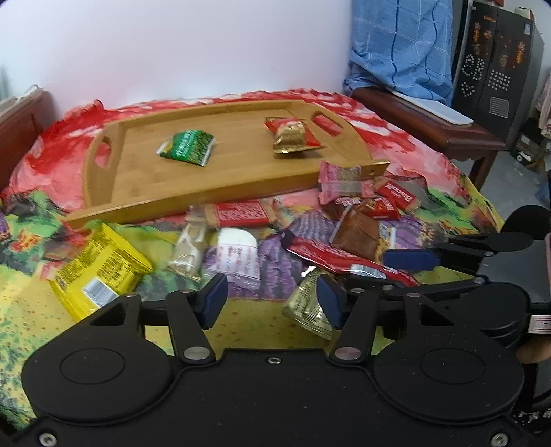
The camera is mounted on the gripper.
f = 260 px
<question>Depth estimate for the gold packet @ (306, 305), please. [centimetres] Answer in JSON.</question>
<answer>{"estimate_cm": 17.6}</answer>
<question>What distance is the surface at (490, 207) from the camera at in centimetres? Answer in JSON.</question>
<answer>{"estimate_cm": 31.6}</answer>
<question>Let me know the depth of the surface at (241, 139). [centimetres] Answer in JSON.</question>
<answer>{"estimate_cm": 34.9}</answer>
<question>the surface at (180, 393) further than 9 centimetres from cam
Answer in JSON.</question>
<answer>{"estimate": false}</answer>
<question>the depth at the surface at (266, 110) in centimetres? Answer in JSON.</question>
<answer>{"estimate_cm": 44.9}</answer>
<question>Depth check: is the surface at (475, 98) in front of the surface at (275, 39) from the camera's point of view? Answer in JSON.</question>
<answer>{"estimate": false}</answer>
